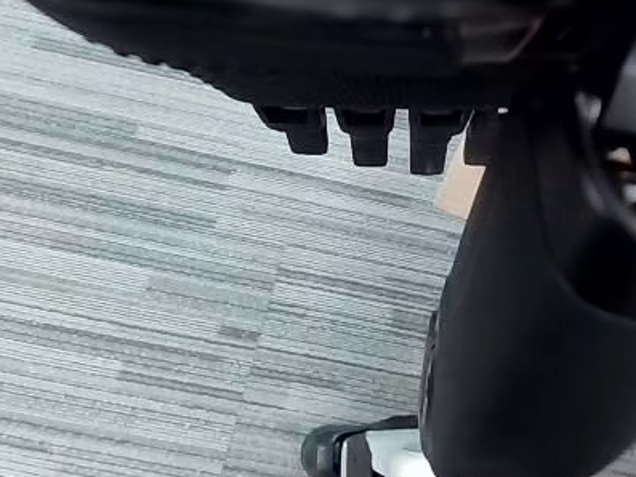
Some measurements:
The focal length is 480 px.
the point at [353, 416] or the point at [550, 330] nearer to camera The point at [550, 330] is the nearer one.
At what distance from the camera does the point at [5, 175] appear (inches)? 26.7 in from the camera.
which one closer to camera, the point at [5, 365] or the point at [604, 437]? The point at [604, 437], I think.
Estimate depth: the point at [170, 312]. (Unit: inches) Roughly 24.5 in.
